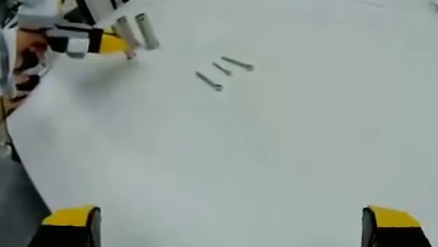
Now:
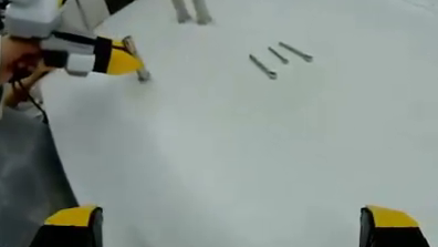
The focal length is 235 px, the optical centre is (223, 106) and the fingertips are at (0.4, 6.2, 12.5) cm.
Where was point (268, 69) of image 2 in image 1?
[214, 83]
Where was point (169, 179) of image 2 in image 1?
[138, 193]
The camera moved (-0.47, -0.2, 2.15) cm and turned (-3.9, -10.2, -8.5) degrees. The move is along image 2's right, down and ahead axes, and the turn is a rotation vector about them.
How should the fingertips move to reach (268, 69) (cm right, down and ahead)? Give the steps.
In image 1: (214, 83)
Lens distortion: small
With the camera's turn undone = (214, 83) rotated by (3.9, 10.2, 8.5) degrees = (261, 68)
Disparity in x = 261 − 268 = -7 px, too small to triangulate
Estimated depth ≈ 25.6 cm
Right of the camera ≈ 5.1 cm
Down from the camera ≈ -4.1 cm
Offset = (right, down, depth) − fingertips = (5.1, -4.1, 25.6) − (0.4, 6.2, 12.5) = (4.7, -10.3, 13.1) cm
Between the fingers? no
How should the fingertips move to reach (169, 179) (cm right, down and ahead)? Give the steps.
In image 1: (138, 193)
Lens distortion: too large to triangulate
Estimated depth ≈ 19.3 cm
Right of the camera ≈ -4.6 cm
Down from the camera ≈ 6.3 cm
Offset = (right, down, depth) − fingertips = (-4.6, 6.3, 19.3) − (0.4, 6.2, 12.5) = (-5.0, 0.1, 6.8) cm
Between the fingers? no
